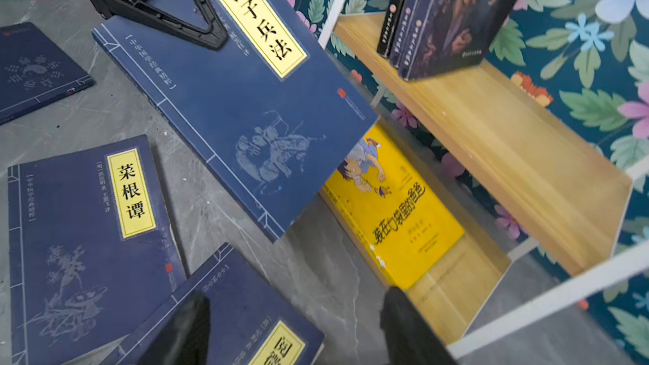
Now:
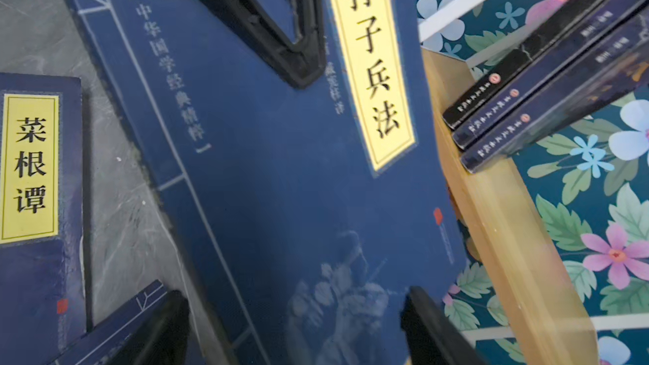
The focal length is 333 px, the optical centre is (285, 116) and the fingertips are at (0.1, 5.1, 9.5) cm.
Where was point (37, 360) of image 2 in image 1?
[161, 297]
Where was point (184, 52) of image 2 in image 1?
[153, 51]
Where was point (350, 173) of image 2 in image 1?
[264, 82]
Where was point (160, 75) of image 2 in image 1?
[147, 64]
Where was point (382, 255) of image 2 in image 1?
[299, 119]
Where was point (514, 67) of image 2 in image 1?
out of view
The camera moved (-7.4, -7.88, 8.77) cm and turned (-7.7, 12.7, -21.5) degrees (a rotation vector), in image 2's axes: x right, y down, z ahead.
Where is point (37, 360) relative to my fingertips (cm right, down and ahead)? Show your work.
In image 1: (161, 297)
Lens distortion: small
Without the rotation = (161, 297) rotated by (7.7, -12.7, 21.5) degrees = (22, 188)
Shift in y = 188 - 360 = -172 px
Pixels from centre = 188 - 116 = 72 px
Depth = (focal length * move down - pixels from centre * move ahead) / shift = (333 * (-7.88) - 72 * 8.77) / (-172) = (-2624.04 - 631.44) / (-172) = -3255.48 / (-172) = 18.9 cm
Right of the camera: about -14.2 cm
Down from the camera: about 13.0 cm
Offset = (right, down, depth) - fingertips = (-14.2, 13.0, 18.9) - (0.1, 5.1, 9.5) = (-14.3, 7.9, 9.4) cm
Between the fingers? no
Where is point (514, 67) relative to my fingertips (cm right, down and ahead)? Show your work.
In image 1: out of view, so can't triangulate
Depth by eye: about 21.6 cm
Right of the camera: about 14.9 cm
Down from the camera: about -2.9 cm
Offset = (right, down, depth) - fingertips = (14.9, -2.9, 21.6) - (0.1, 5.1, 9.5) = (14.8, -8.0, 12.1) cm
Between the fingers? no
